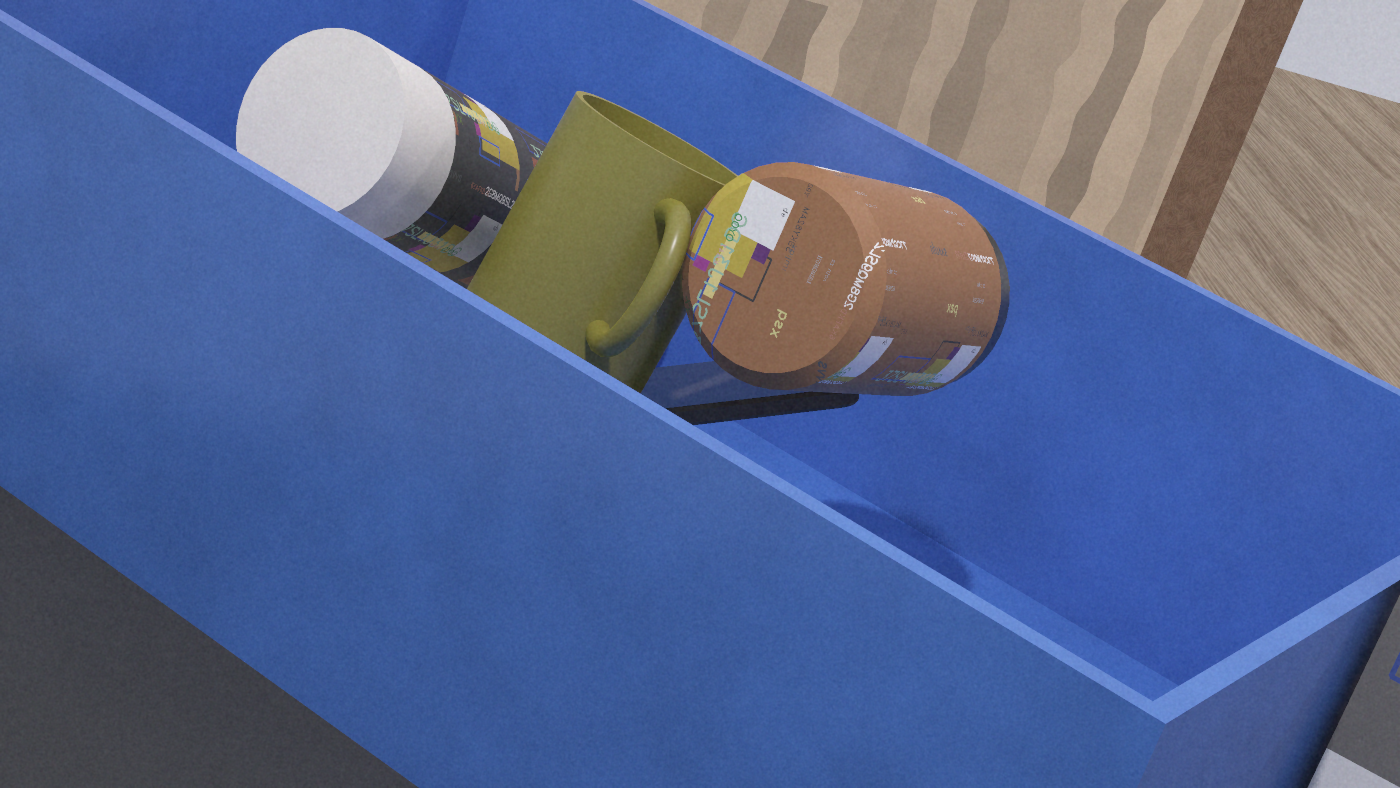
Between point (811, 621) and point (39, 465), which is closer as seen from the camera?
point (811, 621)

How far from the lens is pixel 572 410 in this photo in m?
0.860

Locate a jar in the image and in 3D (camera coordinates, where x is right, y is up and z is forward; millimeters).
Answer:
(842,283), at (52, 40, 962)

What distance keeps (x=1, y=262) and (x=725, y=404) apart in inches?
11.26

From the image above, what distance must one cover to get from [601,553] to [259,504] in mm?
151

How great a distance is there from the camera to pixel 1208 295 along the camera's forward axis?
45.44 inches

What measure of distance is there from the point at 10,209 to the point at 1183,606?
1.757ft

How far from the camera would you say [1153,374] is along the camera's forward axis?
117.2cm

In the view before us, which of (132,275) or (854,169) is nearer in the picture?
(132,275)

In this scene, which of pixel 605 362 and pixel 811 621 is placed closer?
pixel 811 621

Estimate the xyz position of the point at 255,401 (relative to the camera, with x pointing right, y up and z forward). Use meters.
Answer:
(-0.158, -0.003, 0.939)

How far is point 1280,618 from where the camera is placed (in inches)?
45.51

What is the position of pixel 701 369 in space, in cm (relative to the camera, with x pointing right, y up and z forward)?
(0.1, 1.0, 112.1)

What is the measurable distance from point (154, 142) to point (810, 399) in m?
0.286

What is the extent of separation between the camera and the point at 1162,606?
1.187 m

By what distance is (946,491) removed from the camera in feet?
4.069

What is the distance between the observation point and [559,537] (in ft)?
2.858

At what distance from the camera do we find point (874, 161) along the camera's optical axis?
1.235m
